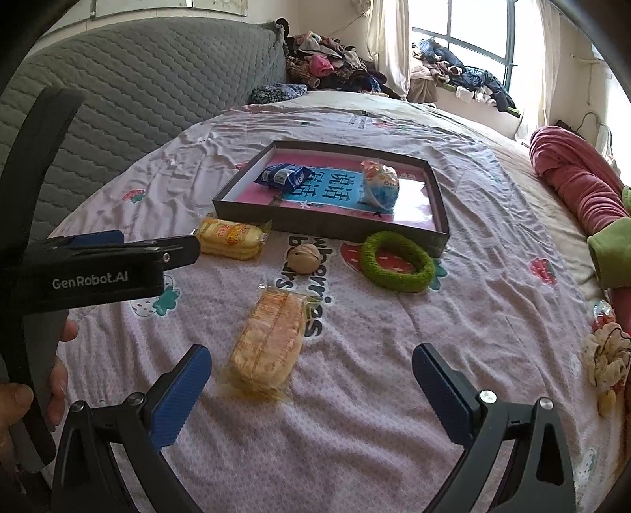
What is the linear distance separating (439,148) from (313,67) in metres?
1.368

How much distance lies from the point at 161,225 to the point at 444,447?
41.7cm

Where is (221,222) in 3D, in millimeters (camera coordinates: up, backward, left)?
(64, -271, 109)

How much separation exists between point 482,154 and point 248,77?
1142 millimetres

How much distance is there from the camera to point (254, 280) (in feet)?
0.784

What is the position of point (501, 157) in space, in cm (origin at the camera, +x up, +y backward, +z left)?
(42.5, -59.3, -67.6)

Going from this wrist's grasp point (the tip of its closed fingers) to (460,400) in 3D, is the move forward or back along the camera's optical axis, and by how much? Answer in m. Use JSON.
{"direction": "back", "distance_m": 0.063}

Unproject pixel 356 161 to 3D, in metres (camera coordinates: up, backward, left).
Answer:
(0.215, -0.417, -0.082)

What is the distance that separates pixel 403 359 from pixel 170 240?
0.186m

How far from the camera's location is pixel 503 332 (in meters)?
0.186

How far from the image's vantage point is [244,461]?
0.399 feet

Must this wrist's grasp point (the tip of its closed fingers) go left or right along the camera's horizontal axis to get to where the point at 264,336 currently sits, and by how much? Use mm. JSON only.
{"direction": "left", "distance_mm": 36}

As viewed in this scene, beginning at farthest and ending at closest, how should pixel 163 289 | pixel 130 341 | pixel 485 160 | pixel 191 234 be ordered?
pixel 485 160
pixel 191 234
pixel 130 341
pixel 163 289

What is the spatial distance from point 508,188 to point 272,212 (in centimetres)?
53.9

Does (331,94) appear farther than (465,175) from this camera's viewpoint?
Yes

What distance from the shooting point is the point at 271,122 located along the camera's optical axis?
60.0 centimetres

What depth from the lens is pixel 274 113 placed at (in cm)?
69.7

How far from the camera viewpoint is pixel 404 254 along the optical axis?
0.255 meters

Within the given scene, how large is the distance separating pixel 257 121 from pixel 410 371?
74.4 cm

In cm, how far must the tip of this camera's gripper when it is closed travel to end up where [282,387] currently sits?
6.1

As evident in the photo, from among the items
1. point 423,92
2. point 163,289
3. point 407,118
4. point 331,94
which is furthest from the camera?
point 423,92

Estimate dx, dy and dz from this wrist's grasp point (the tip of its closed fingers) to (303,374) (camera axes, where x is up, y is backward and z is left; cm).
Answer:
(-3.7, -4.1, 0.9)

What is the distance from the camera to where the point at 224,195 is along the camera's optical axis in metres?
0.315

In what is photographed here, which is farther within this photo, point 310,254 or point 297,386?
point 310,254

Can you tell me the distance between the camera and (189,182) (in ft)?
1.276

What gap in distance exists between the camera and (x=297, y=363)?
0.177 metres

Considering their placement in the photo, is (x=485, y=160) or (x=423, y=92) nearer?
(x=485, y=160)
